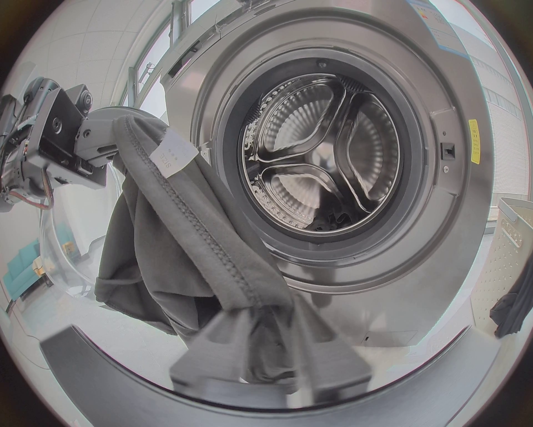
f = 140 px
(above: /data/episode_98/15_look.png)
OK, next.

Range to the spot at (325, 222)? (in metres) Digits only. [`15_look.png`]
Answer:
0.324
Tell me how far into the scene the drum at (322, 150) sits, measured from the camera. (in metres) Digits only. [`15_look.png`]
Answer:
0.404
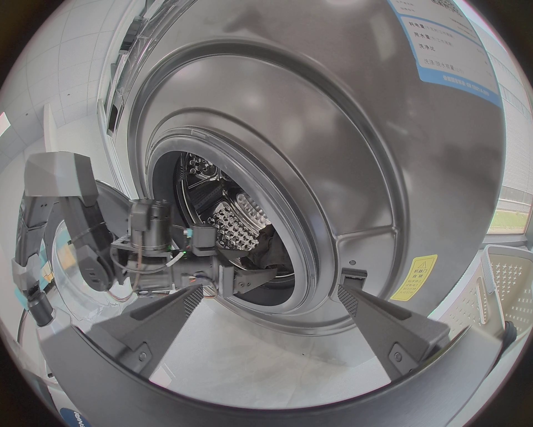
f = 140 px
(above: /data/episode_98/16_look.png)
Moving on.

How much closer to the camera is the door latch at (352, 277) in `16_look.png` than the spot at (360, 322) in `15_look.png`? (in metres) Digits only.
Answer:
0.123
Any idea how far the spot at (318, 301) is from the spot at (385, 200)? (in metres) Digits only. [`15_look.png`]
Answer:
0.231
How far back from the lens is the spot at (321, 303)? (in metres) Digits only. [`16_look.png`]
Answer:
0.141
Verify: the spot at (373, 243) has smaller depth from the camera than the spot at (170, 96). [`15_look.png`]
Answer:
Yep.
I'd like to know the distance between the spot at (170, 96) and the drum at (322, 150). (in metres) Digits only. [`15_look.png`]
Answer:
0.441
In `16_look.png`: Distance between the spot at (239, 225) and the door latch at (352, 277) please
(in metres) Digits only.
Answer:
0.484
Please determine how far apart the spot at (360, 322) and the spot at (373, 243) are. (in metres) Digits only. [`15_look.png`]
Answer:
0.202
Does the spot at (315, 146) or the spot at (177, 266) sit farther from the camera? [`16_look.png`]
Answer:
spot at (177, 266)
